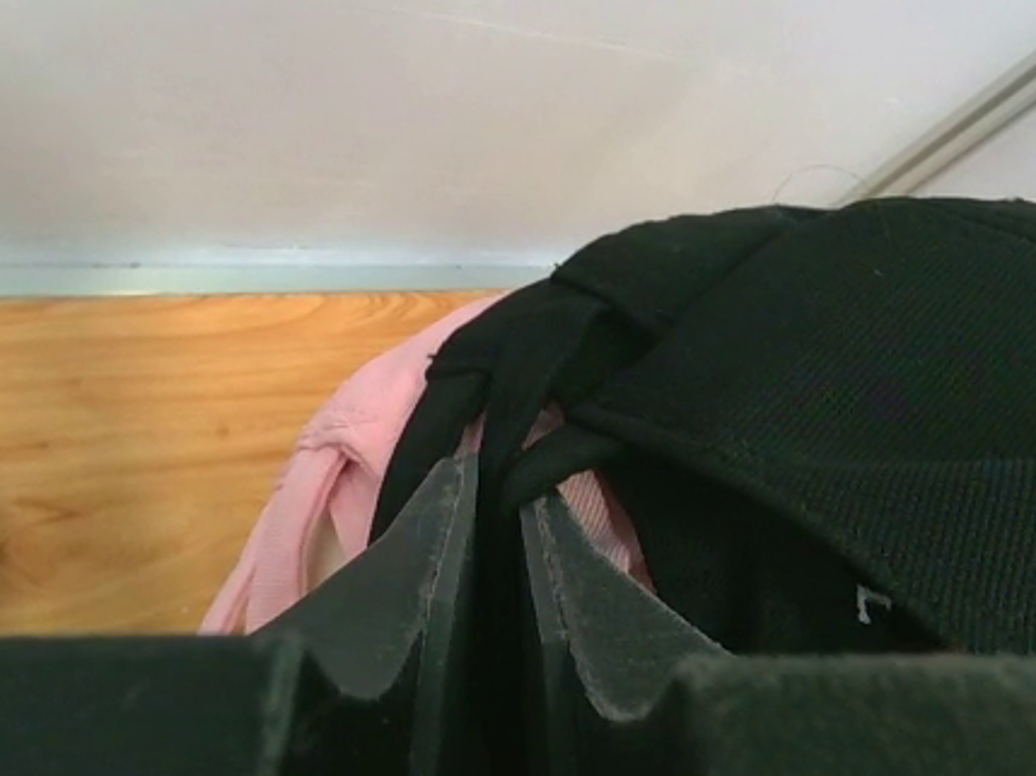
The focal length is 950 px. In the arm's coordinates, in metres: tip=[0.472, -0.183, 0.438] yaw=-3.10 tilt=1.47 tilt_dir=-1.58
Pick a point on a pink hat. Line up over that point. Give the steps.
Pink hat: at (315, 528)
Where the gripper would land: (493, 490)
Offset right in the picture ~ -0.017 m
Offset up in the picture ~ 0.004 m
Picture right, in the arm's axes = (cos(yaw), sin(yaw)) = (cos(-3.10), sin(-3.10)) = (-0.999, -0.042)
Picture up, in the arm's axes = (-sin(yaw), cos(yaw)) = (0.042, -0.999)
Move = offset right * picture right + offset up * picture up = -0.017 * (-0.999, -0.042) + 0.004 * (0.042, -0.999) = (0.017, -0.003) m
New position = tip + move = (0.472, -0.183) + (0.017, -0.003) = (0.489, -0.186) m
Length of the move = sqrt(0.017**2 + (-0.003)**2) = 0.017 m
Lined up already (within 0.02 m)? 0.017 < 0.02, so yes
